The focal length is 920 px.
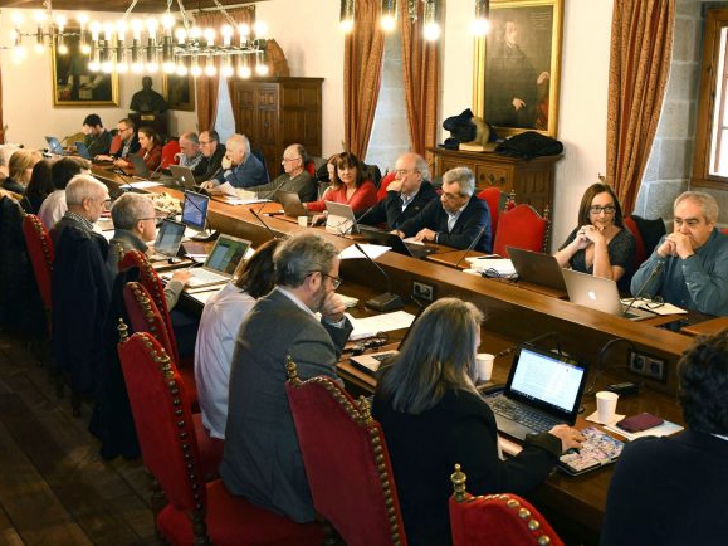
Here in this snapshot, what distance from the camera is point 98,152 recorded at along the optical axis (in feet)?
39.6

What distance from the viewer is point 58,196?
5.53 meters

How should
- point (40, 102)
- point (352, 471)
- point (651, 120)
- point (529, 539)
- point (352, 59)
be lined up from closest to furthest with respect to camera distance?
point (529, 539) → point (352, 471) → point (651, 120) → point (352, 59) → point (40, 102)

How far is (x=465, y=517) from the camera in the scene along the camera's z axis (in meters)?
1.70

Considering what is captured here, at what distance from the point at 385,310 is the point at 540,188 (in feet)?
11.6

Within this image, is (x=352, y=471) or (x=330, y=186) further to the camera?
(x=330, y=186)

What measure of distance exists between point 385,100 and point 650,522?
791 centimetres

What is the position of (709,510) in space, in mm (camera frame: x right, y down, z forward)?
(622, 427, 1674)

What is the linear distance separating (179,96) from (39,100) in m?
2.02

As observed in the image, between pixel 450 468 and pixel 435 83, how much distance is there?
6365mm

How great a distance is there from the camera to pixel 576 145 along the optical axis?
7.03 m

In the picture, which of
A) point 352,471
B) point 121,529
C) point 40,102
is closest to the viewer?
point 352,471

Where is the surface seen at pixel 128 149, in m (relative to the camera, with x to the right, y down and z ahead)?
(-2.90, -1.53, 11.30)

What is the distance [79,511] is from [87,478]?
0.99ft

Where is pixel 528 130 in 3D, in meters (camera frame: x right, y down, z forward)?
(1.31, -1.14, 7.37)

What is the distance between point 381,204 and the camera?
6.39 m

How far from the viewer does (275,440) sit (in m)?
2.65

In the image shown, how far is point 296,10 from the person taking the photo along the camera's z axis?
33.8 feet

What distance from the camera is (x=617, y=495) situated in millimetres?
1804

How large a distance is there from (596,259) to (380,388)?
2445mm

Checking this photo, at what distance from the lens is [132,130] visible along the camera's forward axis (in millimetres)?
11472

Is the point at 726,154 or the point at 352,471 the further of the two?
the point at 726,154

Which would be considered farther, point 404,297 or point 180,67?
point 180,67
